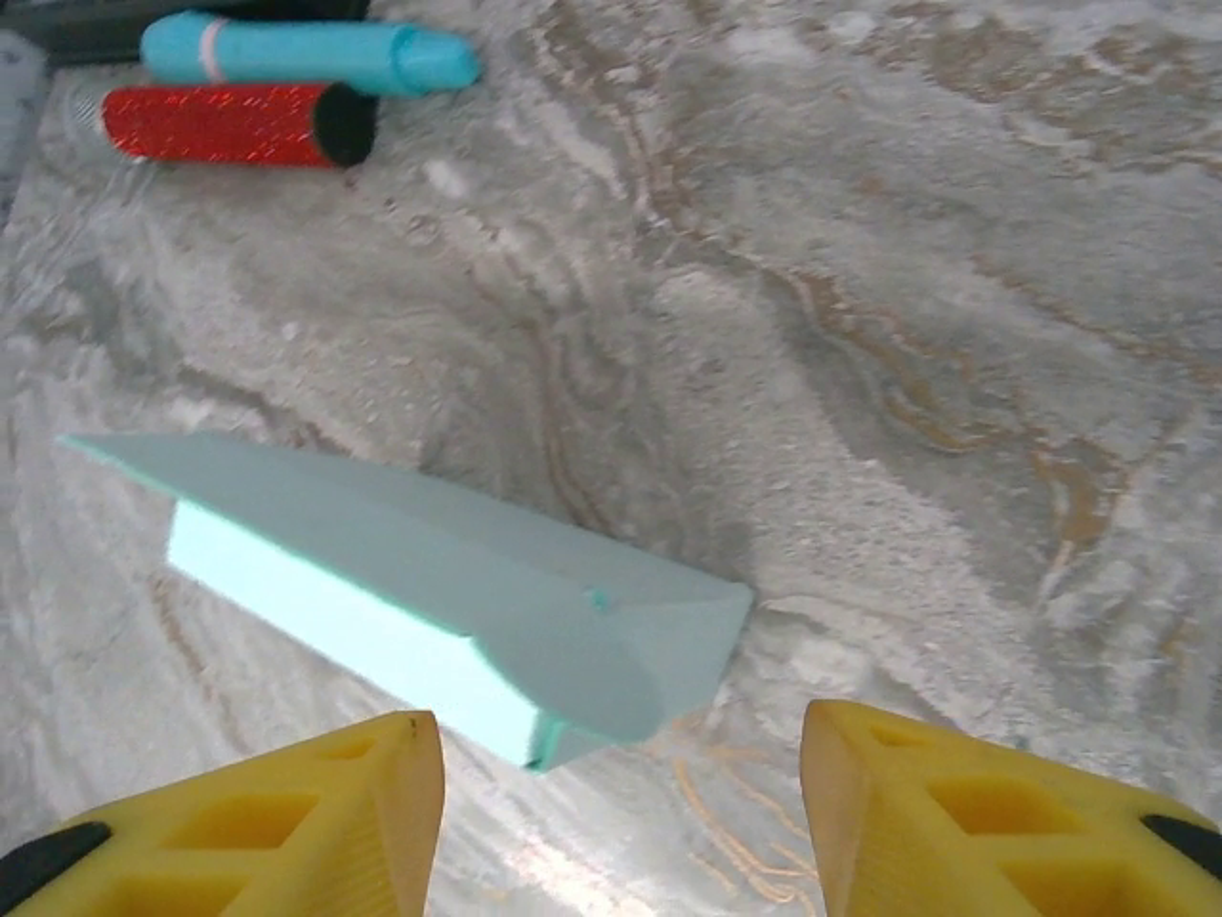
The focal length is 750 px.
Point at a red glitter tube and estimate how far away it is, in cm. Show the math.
Location: (319, 125)
Opposite edges: (238, 85), (238, 163)
Size in pixels = 163 − 85 = 78 px
Physical size ≈ 3.8 cm
Distance = focal length × physical size / size in pixels = 750 × 3.8 / 78 = 36.5 cm
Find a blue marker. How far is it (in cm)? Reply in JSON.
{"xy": [188, 48], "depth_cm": 40.7}
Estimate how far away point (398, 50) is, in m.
0.343
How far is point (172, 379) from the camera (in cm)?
42.3
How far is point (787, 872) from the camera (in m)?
0.226
